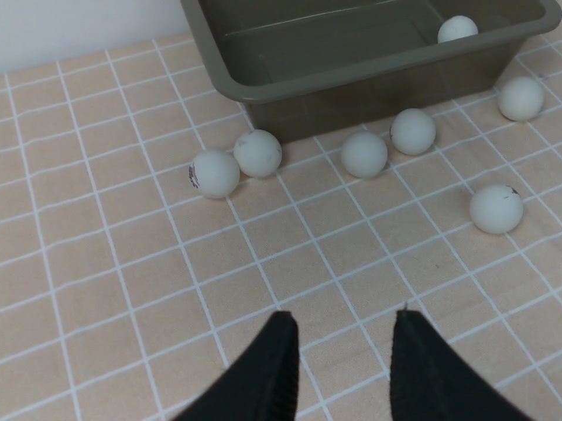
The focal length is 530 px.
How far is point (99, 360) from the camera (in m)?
0.36
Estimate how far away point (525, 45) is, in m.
0.57
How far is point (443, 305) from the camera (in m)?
0.39
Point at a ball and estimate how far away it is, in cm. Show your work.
Pixel: (412, 129)
Edges: (390, 131), (435, 131)
Apparent span = 435 − 390 = 45 px
Physical span ≈ 3.9 cm
Distance from the camera = focal length × physical span ÷ apparent span = 530 × 3.9 ÷ 45 = 45.9 cm
